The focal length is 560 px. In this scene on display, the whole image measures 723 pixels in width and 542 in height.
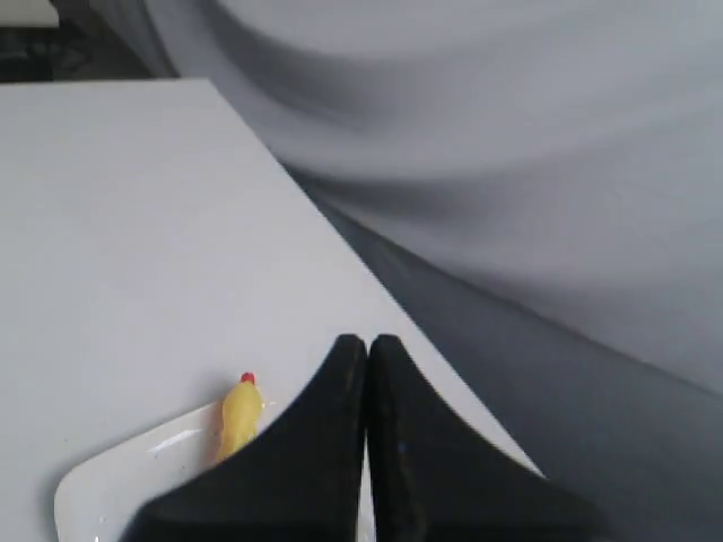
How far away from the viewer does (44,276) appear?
643 millimetres

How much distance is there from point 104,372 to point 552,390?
0.661 m

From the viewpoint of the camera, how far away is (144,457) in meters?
0.531

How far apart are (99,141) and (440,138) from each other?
52.3 centimetres

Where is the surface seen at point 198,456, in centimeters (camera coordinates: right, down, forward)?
(-15.8, 20.4, 54.9)

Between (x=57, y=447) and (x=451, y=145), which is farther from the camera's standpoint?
(x=451, y=145)

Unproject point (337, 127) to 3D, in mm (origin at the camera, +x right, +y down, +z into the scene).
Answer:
(-44, -234, 1071)

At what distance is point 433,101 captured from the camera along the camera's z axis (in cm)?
88.9

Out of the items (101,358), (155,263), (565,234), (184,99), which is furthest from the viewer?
(184,99)

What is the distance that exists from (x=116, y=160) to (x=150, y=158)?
1.92 inches

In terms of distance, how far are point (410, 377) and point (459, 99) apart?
812mm

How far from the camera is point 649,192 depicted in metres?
0.709

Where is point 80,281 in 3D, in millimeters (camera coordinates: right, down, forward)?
(-325, 39, 653)

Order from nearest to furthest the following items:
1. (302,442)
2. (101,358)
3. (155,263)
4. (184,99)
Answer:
(302,442)
(101,358)
(155,263)
(184,99)

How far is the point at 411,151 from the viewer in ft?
3.128

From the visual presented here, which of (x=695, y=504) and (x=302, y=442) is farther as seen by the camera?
(x=695, y=504)

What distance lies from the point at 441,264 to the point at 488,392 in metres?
0.241

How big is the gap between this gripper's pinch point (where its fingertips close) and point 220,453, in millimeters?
471

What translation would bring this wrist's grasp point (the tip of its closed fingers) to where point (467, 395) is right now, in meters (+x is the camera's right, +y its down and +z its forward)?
(0.135, 0.155, 0.594)

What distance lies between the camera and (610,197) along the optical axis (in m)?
0.744

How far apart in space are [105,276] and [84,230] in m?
0.081

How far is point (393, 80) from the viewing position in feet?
3.036

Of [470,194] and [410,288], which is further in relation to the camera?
[410,288]

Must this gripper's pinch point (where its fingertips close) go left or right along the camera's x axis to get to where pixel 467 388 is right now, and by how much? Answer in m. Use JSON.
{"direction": "right", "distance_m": 0.137}

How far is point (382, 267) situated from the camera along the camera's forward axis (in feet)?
3.600

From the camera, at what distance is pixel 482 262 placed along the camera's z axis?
92.1 cm

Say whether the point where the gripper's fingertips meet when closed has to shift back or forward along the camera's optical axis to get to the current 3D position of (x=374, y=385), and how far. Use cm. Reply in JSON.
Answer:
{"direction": "back", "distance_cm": 2.4}
